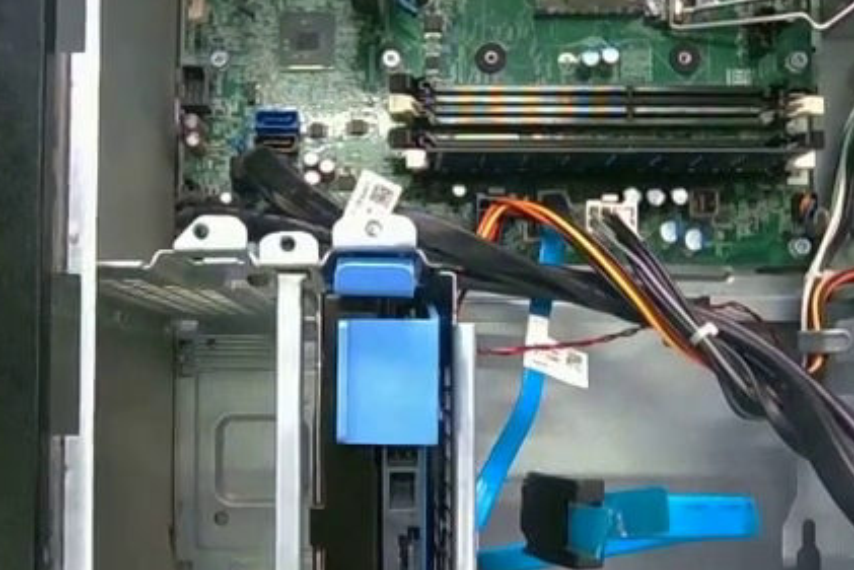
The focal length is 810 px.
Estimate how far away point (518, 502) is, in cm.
32.3
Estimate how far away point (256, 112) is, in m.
0.30
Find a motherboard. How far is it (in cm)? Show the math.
Pixel: (451, 27)
Opposite edges: (183, 64), (814, 64)
Span in pixels = 814 - 183 = 631 px
True span ≈ 24.2 cm
Depth = focal length · true span / span in pixels = 810 · 24.2 / 631 = 31.1 cm
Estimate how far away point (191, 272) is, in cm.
19.0
